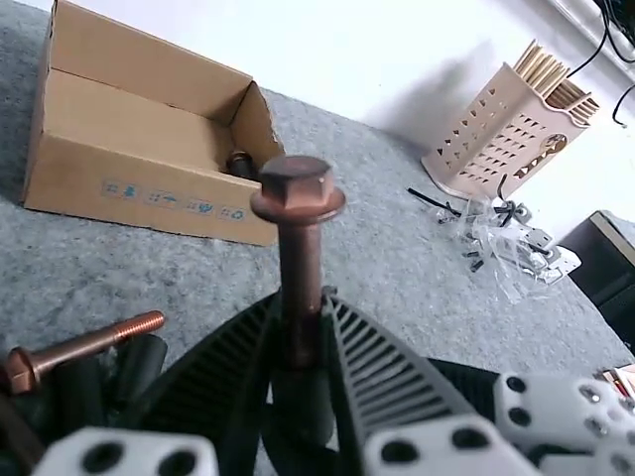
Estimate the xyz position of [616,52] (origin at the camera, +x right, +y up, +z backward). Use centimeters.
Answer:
(48.7, 30.4, -72.6)

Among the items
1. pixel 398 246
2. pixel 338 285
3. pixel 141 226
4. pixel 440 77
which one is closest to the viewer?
pixel 141 226

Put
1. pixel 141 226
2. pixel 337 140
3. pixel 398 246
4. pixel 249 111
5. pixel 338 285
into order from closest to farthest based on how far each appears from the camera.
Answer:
pixel 141 226 → pixel 338 285 → pixel 249 111 → pixel 398 246 → pixel 337 140

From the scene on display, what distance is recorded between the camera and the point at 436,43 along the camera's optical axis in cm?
56.6

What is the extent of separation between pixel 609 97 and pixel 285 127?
0.749 m

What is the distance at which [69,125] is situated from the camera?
0.959 ft

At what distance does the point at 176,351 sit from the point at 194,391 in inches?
5.89

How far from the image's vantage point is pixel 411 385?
0.085m

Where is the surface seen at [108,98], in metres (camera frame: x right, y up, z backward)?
(-0.155, 0.104, -0.333)

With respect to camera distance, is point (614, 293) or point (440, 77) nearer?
point (440, 77)

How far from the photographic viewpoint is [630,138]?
1.060 meters

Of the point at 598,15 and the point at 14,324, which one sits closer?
the point at 14,324

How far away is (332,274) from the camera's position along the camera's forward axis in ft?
1.113

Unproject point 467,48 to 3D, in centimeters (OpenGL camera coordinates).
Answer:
(19.8, 25.2, -59.3)

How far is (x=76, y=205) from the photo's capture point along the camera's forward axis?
241 millimetres

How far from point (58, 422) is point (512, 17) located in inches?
25.67

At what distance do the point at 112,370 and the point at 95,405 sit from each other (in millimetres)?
20

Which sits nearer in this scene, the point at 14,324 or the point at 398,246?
the point at 14,324

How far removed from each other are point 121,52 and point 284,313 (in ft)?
0.971

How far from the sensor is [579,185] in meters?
1.143

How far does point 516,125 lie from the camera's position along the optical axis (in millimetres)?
598

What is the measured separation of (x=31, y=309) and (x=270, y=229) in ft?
0.486

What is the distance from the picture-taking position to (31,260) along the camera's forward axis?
0.217 meters
